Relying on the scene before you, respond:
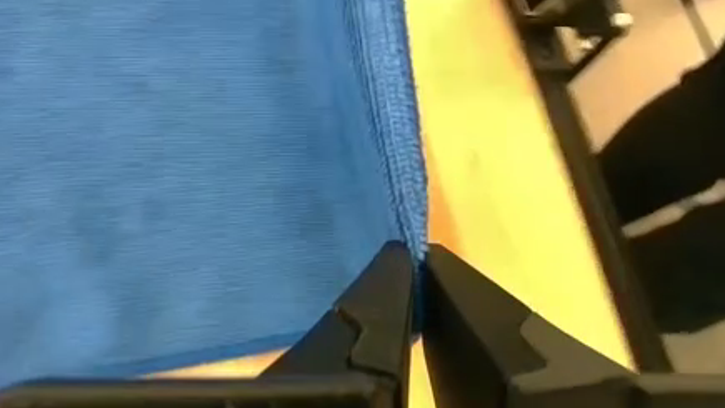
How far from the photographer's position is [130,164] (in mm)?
160

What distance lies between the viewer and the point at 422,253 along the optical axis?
99mm

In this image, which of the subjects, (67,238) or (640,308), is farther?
(640,308)

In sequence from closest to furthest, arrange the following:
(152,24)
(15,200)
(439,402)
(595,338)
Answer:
(439,402), (15,200), (152,24), (595,338)

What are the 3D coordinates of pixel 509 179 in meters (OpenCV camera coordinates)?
(0.058, -0.010, 0.215)

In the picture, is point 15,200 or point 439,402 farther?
point 15,200

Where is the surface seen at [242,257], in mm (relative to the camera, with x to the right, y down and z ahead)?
(-36, 16, 164)

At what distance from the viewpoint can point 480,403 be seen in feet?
0.217

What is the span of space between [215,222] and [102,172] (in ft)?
0.116

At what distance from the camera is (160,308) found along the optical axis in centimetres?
15.2

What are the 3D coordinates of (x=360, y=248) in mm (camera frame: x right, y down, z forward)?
(-1, 14, 176)

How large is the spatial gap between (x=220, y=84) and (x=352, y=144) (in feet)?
0.159

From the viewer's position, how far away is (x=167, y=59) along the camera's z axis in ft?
0.570

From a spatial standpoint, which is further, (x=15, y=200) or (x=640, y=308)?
(x=640, y=308)

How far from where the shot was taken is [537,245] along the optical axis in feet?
0.690

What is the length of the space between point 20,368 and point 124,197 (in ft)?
0.165

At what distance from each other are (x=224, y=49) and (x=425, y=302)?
0.129 meters

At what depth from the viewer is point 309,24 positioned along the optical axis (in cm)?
19.6

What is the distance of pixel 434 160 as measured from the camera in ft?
0.667

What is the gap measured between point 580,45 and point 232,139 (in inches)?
6.34

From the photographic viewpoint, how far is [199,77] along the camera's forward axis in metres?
0.176

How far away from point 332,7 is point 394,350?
0.163 m

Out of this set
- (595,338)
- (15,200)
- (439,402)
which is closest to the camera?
(439,402)
